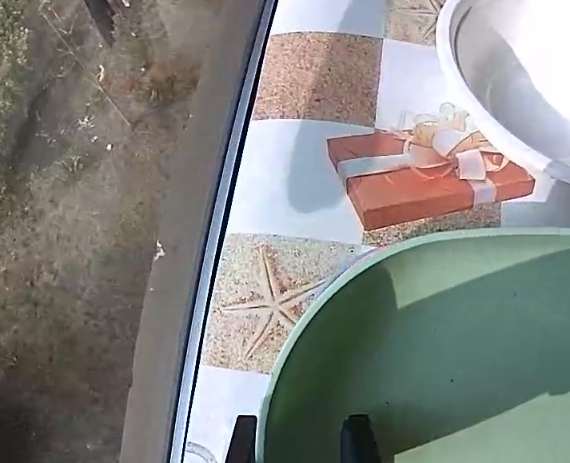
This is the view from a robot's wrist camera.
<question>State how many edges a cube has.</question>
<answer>12 edges</answer>
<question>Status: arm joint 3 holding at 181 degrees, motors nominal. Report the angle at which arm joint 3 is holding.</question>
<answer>181 degrees</answer>
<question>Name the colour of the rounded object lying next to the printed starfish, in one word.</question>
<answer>green</answer>
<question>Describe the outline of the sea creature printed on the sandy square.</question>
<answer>five-pointed star</answer>
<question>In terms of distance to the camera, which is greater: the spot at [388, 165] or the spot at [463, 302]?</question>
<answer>the spot at [388, 165]</answer>
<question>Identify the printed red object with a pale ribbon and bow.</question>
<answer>a gift box</answer>
